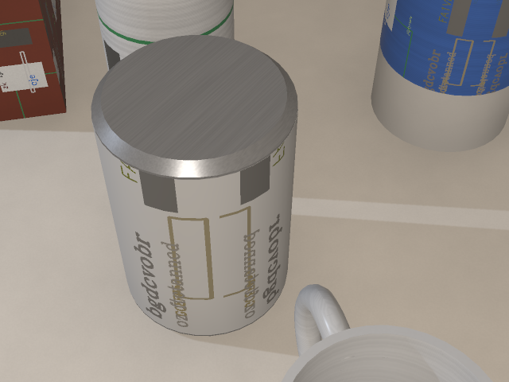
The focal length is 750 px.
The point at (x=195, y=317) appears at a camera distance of 312 mm.
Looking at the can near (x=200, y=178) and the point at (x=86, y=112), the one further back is the point at (x=86, y=112).
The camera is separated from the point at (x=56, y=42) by 419 mm.
